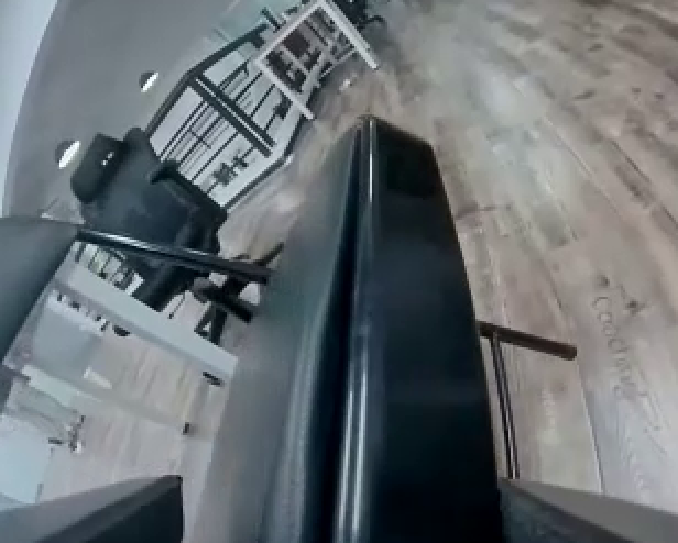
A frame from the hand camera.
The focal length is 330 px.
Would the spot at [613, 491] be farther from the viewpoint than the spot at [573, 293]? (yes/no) No.
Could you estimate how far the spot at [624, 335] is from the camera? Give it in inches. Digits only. 19.5
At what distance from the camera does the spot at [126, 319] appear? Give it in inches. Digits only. 22.7
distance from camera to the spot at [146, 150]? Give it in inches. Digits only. 56.0
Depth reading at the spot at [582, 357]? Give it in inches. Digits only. 20.7
